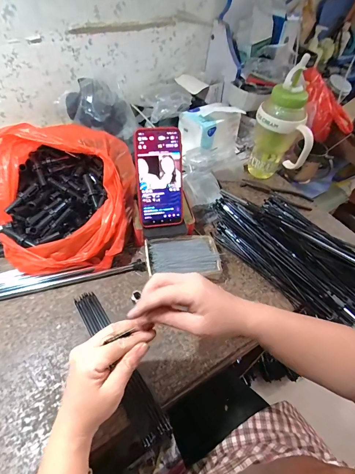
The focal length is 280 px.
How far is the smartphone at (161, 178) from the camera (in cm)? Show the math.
Edges: (156, 127), (162, 227)
Physical size parallel to the image plane ≈ 17.1 cm
Apparent size = √((162 − 156)² + (227 − 127)²) = 100 px
Distance = focal length × physical size ÷ apparent size = 280 × 17.1 ÷ 100 = 47.9 cm
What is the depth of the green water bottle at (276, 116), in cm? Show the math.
Edges: (306, 53), (287, 169)
Physical size parallel to the image plane ≈ 26.9 cm
Apparent size = √((306 − 287)² + (169 − 53)²) = 118 px
Distance = focal length × physical size ÷ apparent size = 280 × 26.9 ÷ 118 = 63.8 cm
